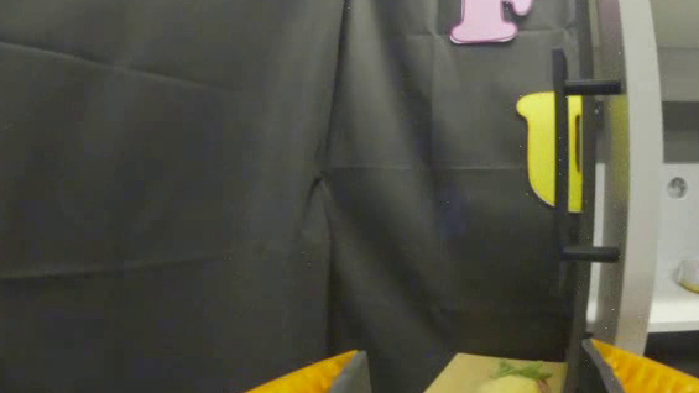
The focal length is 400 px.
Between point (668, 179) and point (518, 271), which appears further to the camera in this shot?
point (518, 271)

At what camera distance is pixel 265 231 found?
0.96 m

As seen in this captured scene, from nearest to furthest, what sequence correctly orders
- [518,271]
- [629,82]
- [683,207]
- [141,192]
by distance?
[629,82] → [683,207] → [141,192] → [518,271]

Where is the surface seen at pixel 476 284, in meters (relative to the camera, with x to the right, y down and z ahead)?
(0.330, 0.278, 1.004)

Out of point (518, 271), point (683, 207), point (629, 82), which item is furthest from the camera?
point (518, 271)

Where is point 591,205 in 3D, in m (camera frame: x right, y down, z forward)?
(0.264, 0.017, 0.377)

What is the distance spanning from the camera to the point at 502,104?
0.95 meters

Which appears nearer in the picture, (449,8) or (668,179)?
(668,179)

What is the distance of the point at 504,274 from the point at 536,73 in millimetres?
621

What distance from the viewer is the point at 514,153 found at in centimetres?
93.7

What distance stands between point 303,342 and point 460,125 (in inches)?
32.00

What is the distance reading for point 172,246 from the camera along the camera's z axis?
0.76 m

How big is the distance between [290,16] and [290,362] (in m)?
1.06

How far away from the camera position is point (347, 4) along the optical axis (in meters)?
1.15

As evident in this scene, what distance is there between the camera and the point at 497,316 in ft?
3.26

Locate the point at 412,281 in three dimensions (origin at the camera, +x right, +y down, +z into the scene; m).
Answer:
(0.167, 0.272, 1.081)

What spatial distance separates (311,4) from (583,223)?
3.306ft

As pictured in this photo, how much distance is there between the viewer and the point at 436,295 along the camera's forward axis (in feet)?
3.48

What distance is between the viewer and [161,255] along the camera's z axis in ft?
2.43

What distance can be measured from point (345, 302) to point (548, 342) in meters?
0.61

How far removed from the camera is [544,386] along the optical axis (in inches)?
23.06

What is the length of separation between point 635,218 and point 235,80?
884 mm

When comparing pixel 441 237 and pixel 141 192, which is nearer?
pixel 141 192
